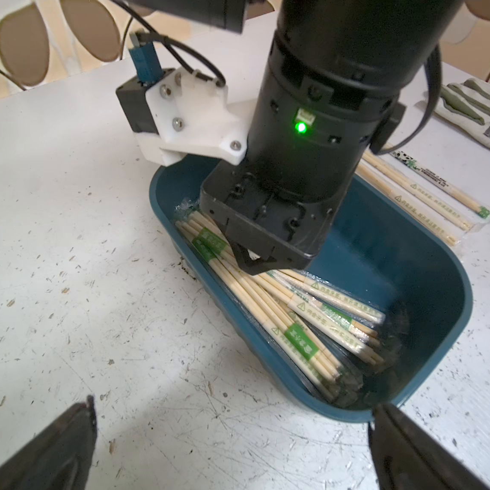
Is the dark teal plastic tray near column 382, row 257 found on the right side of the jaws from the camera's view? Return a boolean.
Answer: True
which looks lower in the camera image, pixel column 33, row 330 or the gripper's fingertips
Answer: In the camera image, the gripper's fingertips appear lower than pixel column 33, row 330.
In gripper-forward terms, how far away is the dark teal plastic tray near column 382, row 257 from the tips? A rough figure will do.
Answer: Something like 17 centimeters.
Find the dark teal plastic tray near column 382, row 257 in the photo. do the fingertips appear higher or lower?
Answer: The fingertips are lower in the photo.
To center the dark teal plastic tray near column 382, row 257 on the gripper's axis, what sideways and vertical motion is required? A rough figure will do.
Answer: Move the gripper 14 centimeters right and 3 centimeters down.
